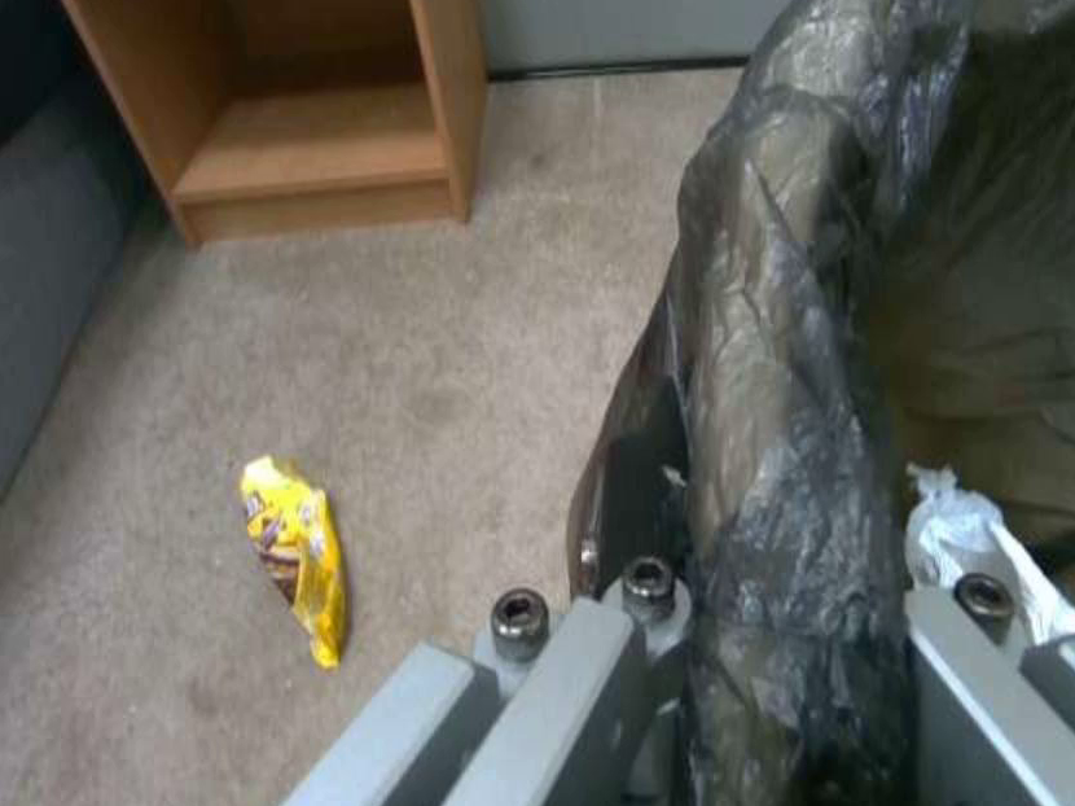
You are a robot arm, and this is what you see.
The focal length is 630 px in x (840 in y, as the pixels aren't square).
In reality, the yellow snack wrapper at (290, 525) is 72 mm wide.
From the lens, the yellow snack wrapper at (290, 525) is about 618 mm away.
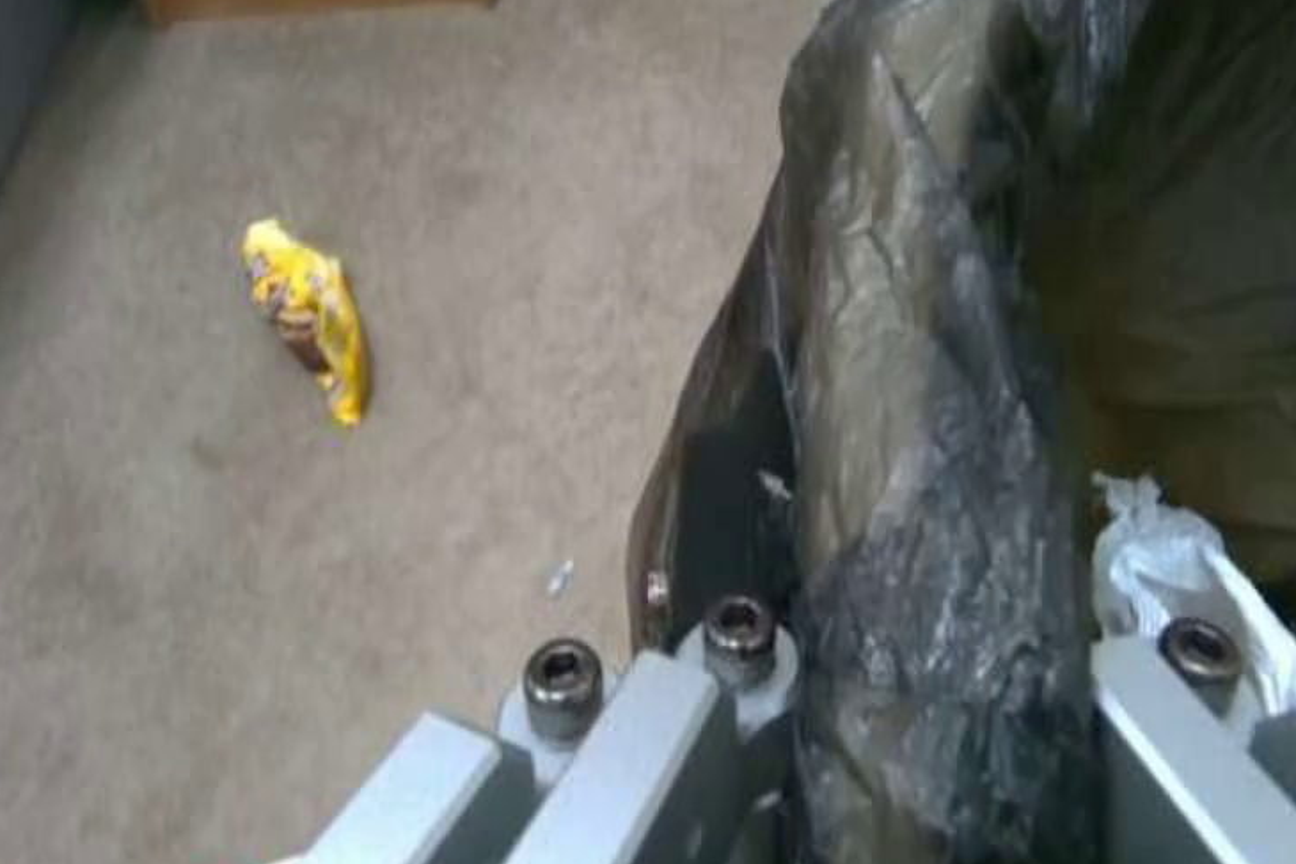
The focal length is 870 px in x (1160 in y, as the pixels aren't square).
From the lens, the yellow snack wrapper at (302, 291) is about 743 mm away.
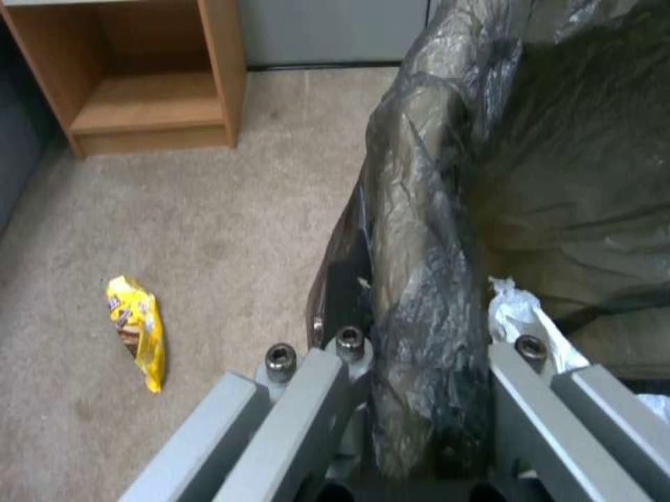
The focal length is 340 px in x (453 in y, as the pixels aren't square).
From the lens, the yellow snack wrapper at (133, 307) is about 600 mm away.
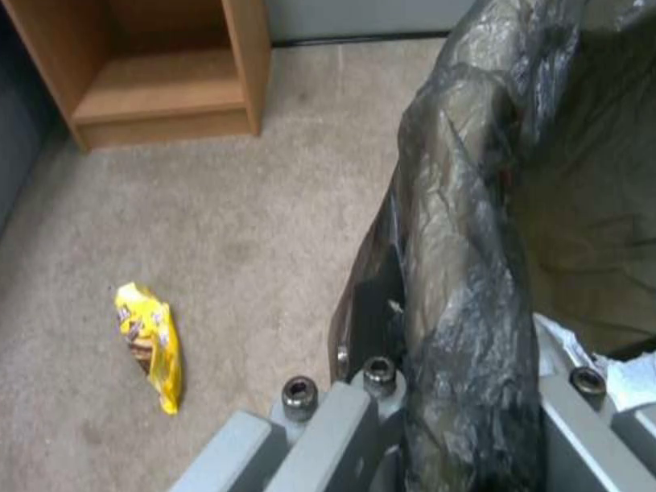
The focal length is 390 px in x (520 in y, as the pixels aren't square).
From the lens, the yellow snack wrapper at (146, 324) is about 602 mm away.
